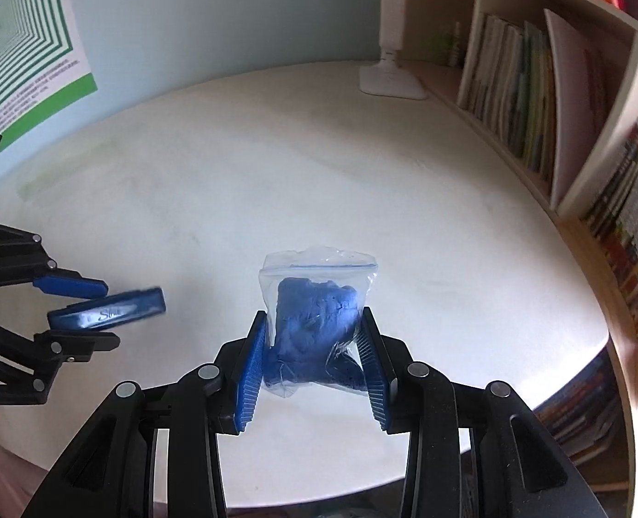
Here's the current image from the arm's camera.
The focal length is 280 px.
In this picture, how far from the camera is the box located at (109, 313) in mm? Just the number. 146
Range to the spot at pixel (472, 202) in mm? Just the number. 268
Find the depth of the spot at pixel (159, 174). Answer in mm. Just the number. 308
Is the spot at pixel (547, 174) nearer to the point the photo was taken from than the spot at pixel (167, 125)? yep
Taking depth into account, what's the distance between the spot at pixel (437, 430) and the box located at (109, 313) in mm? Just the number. 189
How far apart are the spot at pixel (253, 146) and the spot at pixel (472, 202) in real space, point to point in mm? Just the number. 267
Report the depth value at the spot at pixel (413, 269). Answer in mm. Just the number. 227
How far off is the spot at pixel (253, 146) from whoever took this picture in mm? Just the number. 327
